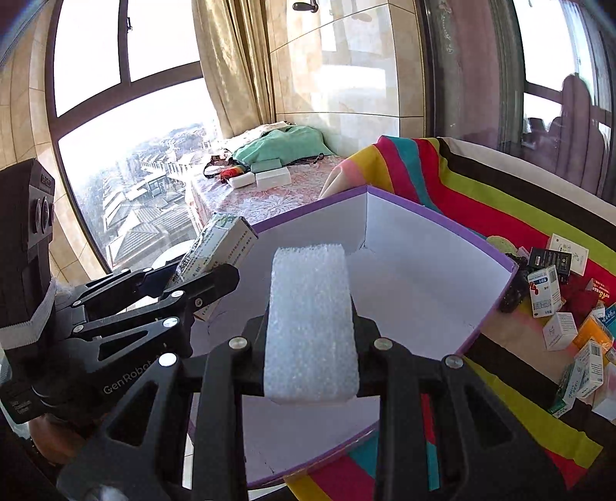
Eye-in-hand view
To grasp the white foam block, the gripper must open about 3.2 cm.
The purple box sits 18.4 cm from the camera.
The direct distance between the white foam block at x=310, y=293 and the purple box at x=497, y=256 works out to 20.8 cm.
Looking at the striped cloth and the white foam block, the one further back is the striped cloth.
